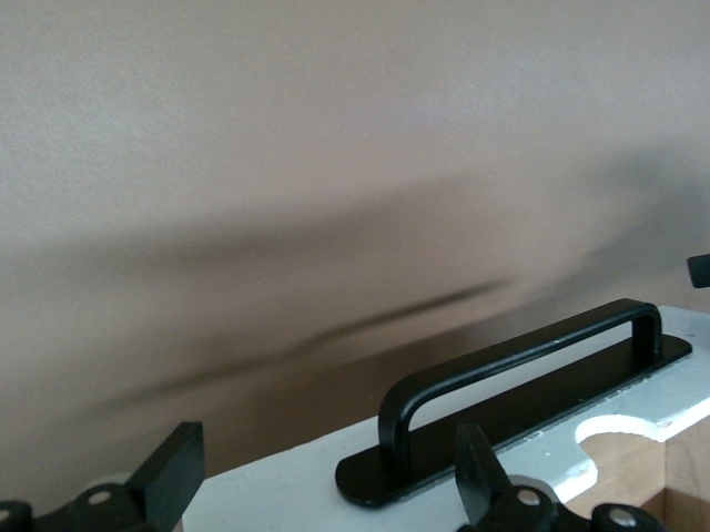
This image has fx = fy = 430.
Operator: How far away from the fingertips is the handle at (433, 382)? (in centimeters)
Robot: 4.4
